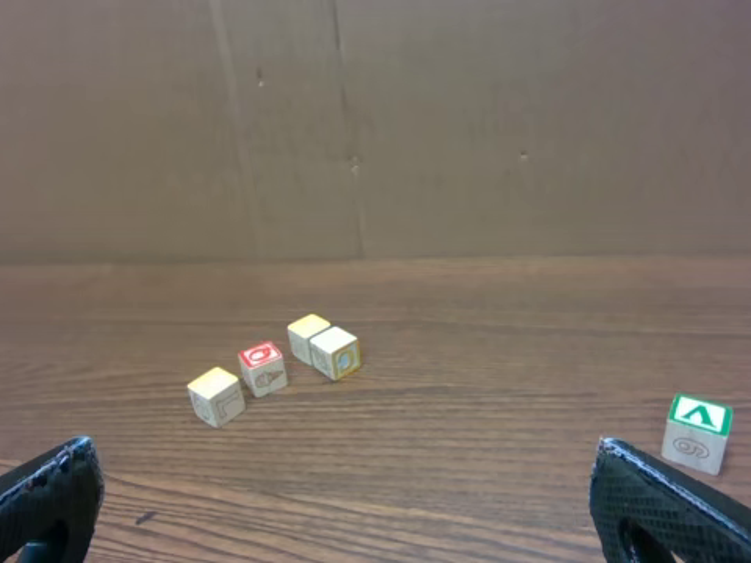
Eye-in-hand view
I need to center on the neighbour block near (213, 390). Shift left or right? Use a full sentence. In the photo, the neighbour block near (213, 390) is found to the left of the gripper.
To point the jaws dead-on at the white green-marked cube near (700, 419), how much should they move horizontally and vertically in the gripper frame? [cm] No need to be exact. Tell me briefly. Shift 20 centimeters to the right and 12 centimeters down.
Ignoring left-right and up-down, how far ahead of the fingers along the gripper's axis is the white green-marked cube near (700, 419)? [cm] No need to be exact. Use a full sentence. In the pointing direction, the distance still to close between the jaws and the white green-marked cube near (700, 419) is 16 centimeters.
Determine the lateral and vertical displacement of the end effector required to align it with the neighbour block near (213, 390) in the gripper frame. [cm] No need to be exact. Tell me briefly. It's 10 centimeters to the left and 16 centimeters down.
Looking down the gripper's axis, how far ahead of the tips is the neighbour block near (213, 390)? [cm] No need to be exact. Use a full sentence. The approach-axis offset between the TCP and the neighbour block near (213, 390) is 24 centimeters.
